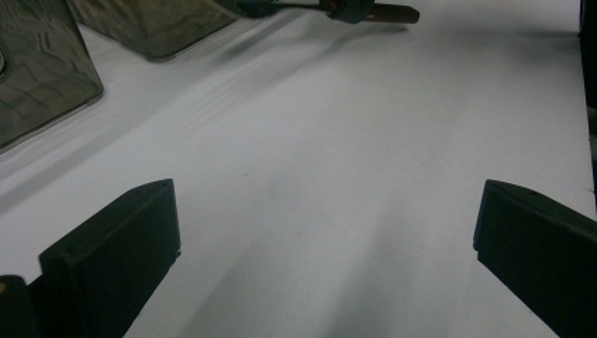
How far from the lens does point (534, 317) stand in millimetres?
127

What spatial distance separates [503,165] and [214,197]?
168 mm

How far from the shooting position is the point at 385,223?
0.15 m

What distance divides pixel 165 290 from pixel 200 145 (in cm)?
7.4

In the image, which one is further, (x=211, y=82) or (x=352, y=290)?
(x=211, y=82)

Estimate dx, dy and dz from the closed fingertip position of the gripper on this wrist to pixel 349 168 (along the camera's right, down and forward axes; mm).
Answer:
(18, -8, 51)

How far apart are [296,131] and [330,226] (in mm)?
61

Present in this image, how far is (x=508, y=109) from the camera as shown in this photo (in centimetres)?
22.0

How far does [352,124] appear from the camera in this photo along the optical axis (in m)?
0.19

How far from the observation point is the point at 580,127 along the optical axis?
217mm

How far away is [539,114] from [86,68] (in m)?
0.29

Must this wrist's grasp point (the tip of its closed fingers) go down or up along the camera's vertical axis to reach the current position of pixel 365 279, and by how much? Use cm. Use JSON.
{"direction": "down", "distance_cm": 3.9}

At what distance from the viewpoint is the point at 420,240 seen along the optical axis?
0.14m

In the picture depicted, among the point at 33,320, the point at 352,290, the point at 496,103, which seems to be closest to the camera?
the point at 33,320

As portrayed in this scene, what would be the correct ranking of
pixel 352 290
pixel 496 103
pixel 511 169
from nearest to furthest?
pixel 352 290 < pixel 511 169 < pixel 496 103

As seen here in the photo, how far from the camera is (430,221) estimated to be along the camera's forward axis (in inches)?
5.91

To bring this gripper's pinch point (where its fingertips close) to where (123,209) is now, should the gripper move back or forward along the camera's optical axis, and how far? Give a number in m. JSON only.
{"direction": "back", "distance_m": 0.048}

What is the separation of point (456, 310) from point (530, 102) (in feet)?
0.61

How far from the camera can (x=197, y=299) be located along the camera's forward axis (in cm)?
11.4

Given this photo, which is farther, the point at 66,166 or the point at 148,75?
the point at 148,75

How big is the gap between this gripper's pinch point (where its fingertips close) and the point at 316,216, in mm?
34

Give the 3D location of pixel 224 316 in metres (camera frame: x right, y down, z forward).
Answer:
(-0.027, 0.054, 0.112)

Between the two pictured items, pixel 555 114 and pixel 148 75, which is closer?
pixel 148 75

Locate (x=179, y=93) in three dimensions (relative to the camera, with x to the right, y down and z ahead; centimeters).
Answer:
(-7.2, -4.5, 18.4)

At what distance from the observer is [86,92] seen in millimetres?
163

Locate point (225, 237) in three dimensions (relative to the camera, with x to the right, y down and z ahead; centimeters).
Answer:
(-3.1, 2.9, 13.1)

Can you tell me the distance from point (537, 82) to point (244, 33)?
24.1 cm
